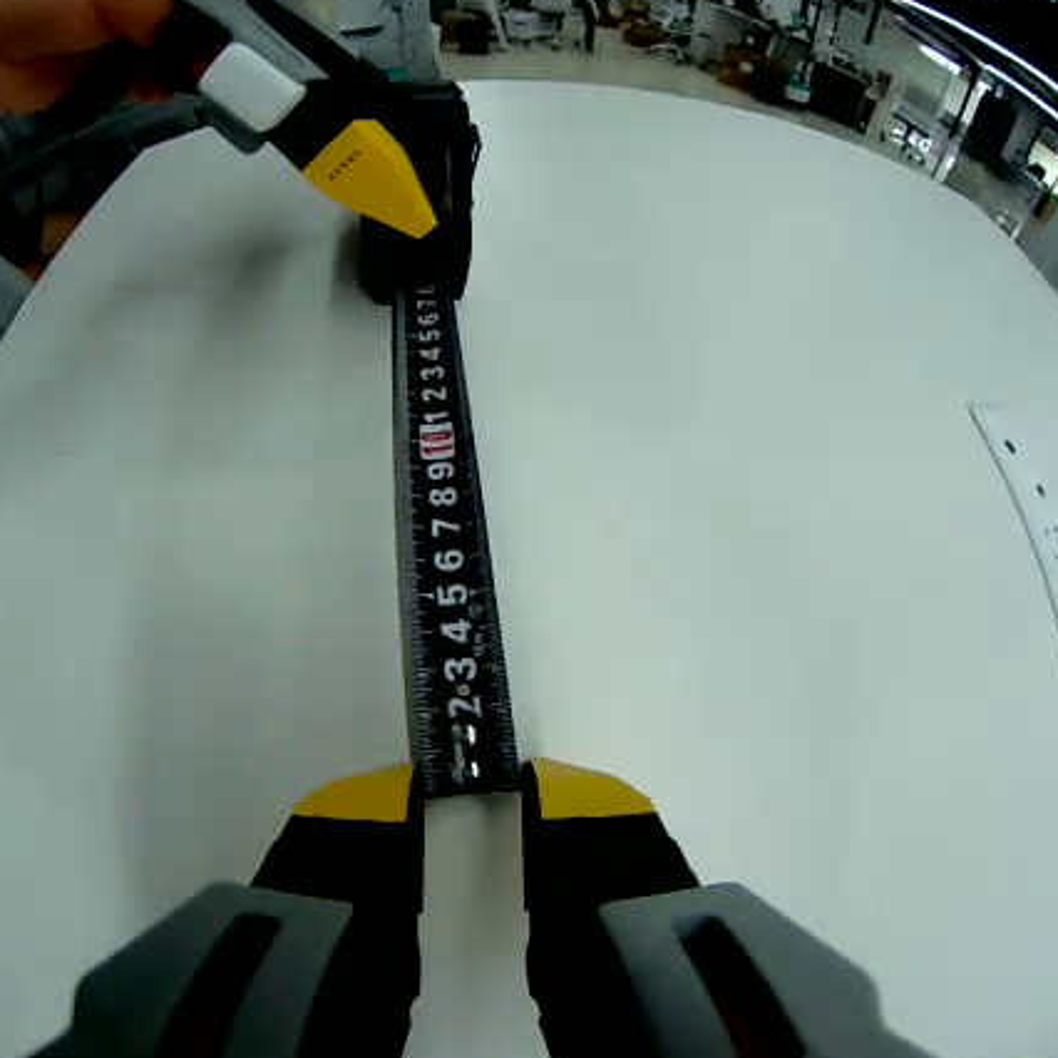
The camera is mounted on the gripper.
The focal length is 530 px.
Please report the distance between the lens and the tape measure at (x=458, y=696). [cm] Answer: 11.9 cm
width of the tape measure at (x=458, y=696) in cm? Answer: 2.2 cm
